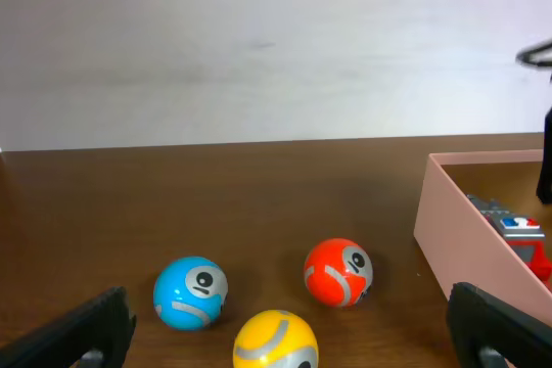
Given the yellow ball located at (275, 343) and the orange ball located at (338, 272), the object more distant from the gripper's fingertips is the orange ball.
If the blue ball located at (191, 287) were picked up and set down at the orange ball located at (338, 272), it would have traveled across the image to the right.
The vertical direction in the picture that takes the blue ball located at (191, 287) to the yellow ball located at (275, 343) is down.
